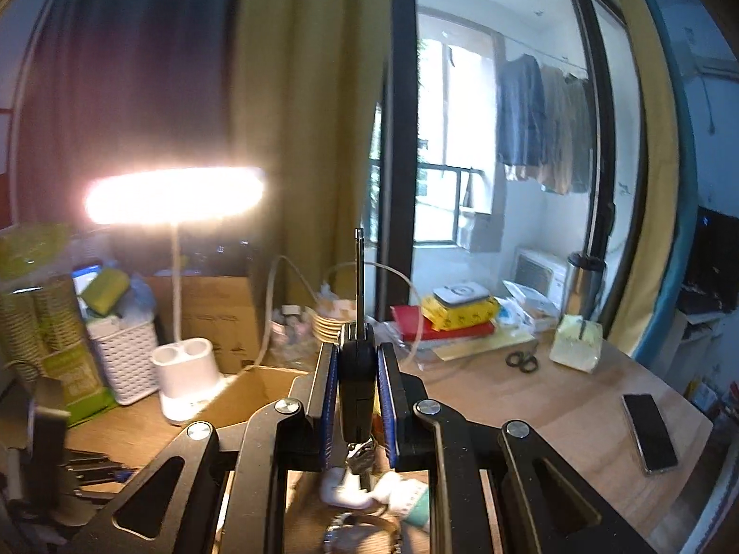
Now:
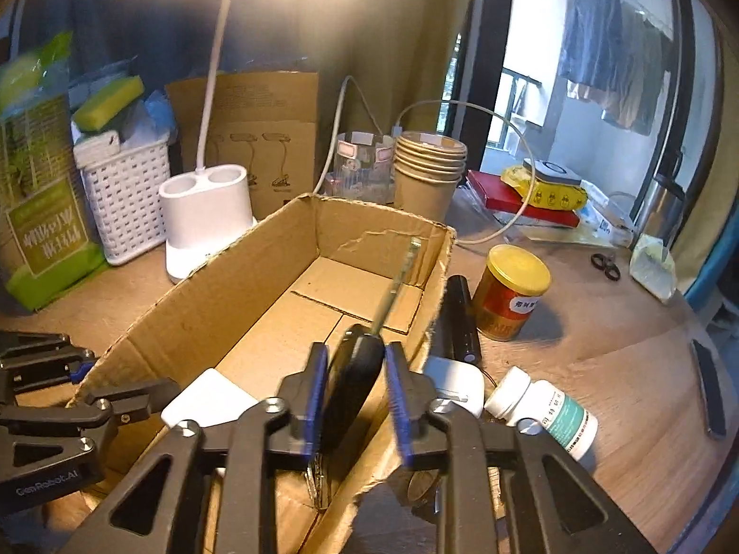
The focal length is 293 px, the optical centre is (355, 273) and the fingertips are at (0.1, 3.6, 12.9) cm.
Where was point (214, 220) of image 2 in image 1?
[193, 379]
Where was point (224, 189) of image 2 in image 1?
[197, 360]
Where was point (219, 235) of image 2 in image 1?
[198, 389]
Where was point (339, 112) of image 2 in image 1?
[271, 291]
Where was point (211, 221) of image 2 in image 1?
[191, 380]
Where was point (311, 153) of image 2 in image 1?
[254, 328]
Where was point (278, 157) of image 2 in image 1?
[232, 331]
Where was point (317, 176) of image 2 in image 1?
[261, 344]
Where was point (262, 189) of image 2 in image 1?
[224, 353]
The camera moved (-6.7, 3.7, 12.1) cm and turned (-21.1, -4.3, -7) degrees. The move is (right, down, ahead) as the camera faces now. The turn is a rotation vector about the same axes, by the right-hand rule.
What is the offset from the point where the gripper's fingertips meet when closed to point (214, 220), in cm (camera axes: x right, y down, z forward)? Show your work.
Match in image 1: (193, 379)
Lens distortion: too large to triangulate
Depth ~ 25.5 cm
Right of the camera ~ -13.5 cm
Down from the camera ~ -5.1 cm
From the fingertips = (right, down, depth) - fingertips = (-13.5, -5.1, 25.5) - (0.1, 3.6, 12.9) = (-13.6, -8.7, 12.6) cm
Between the fingers? no
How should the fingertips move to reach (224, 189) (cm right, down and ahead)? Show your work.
Match in image 1: (197, 360)
Lens distortion: too large to triangulate
Depth ~ 24.3 cm
Right of the camera ~ -12.0 cm
Down from the camera ~ -7.7 cm
From the fingertips = (right, down, depth) - fingertips = (-12.0, -7.7, 24.3) - (0.1, 3.6, 12.9) = (-12.1, -11.3, 11.4) cm
Between the fingers? no
